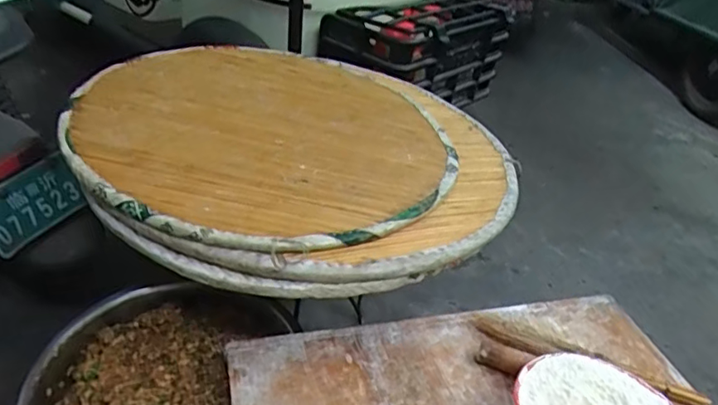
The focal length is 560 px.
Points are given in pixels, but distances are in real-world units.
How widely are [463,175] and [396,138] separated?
0.386 feet

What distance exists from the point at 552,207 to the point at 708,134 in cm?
96.3

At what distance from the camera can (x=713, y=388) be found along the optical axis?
1136 mm

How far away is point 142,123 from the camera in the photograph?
789 mm

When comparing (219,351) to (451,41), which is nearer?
(219,351)

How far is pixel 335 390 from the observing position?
619mm

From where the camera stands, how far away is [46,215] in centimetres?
88.3

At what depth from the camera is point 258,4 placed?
117.1 centimetres

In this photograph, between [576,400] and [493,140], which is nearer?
[576,400]

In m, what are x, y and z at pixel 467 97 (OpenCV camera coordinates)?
(0.273, -0.264, 1.405)

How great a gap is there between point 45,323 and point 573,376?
950 millimetres

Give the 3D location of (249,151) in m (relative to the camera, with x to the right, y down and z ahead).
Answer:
(-0.146, -0.068, 0.746)

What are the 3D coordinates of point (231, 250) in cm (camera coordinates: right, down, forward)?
(-13.8, 5.2, 60.4)

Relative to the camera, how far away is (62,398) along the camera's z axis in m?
0.687

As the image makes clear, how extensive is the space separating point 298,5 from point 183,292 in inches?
24.34

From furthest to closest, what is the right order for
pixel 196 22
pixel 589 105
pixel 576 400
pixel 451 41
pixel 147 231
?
pixel 589 105, pixel 196 22, pixel 451 41, pixel 147 231, pixel 576 400

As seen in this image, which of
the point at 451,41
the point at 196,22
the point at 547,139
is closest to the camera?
the point at 451,41

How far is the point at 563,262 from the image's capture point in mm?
1415

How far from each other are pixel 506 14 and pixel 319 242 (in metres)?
0.899

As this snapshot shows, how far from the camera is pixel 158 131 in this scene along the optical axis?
773 millimetres

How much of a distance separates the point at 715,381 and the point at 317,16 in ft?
3.672

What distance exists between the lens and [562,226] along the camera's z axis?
1.538 metres
